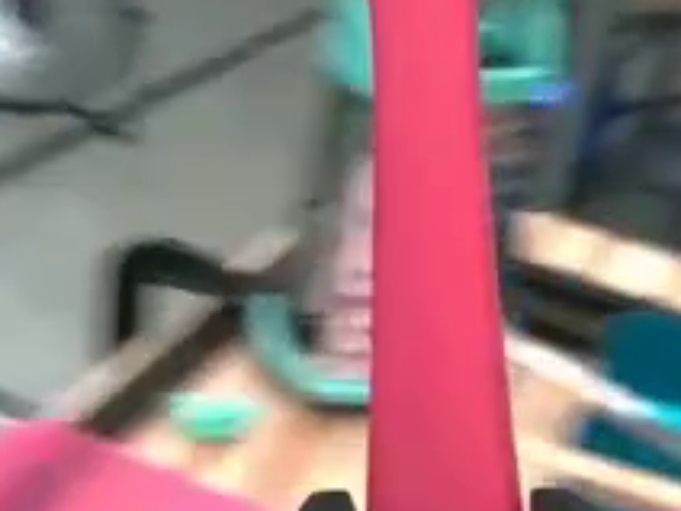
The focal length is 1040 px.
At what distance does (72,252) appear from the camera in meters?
2.344

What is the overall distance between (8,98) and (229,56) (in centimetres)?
93.5

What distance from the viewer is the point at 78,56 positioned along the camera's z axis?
2.788 m

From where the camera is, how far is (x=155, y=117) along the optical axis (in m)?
3.043

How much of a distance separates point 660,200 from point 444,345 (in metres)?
2.485

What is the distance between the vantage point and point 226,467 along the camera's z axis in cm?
55.6

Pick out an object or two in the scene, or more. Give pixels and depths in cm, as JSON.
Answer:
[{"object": "red slotted spatula", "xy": [438, 258], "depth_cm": 10.8}]

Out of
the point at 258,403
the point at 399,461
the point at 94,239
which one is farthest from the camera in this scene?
the point at 94,239

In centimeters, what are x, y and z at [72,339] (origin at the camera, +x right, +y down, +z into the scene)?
(-52.6, 16.8, 206.5)

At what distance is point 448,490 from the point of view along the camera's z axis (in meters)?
0.096

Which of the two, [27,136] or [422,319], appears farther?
[27,136]

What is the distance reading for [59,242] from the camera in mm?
2378

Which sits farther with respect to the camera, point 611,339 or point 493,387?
point 611,339

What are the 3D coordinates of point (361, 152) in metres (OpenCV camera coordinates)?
(0.012, -0.052, 0.553)

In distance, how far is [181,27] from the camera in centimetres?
369.3

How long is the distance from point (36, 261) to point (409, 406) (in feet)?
7.532

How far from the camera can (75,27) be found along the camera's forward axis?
276.6 cm

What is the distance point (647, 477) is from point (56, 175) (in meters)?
2.342
